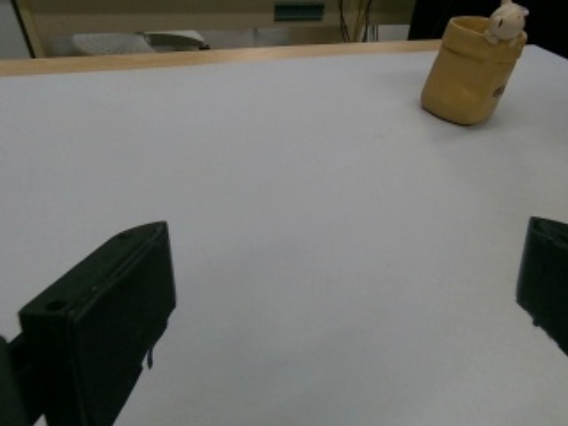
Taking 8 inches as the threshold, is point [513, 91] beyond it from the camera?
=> Yes
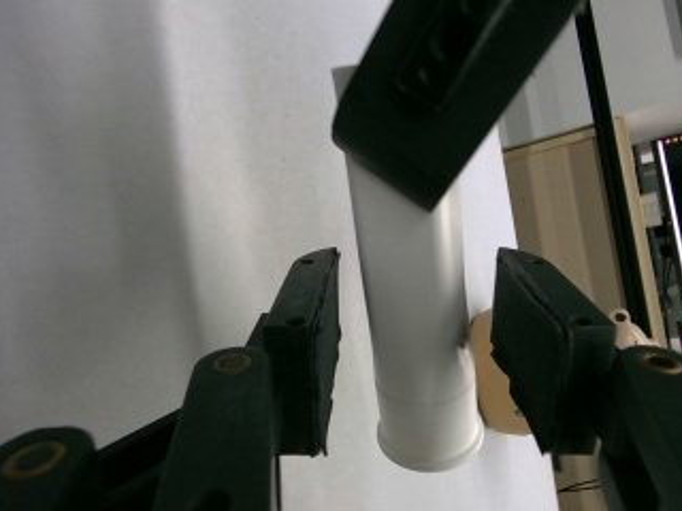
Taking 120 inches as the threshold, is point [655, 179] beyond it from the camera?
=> No
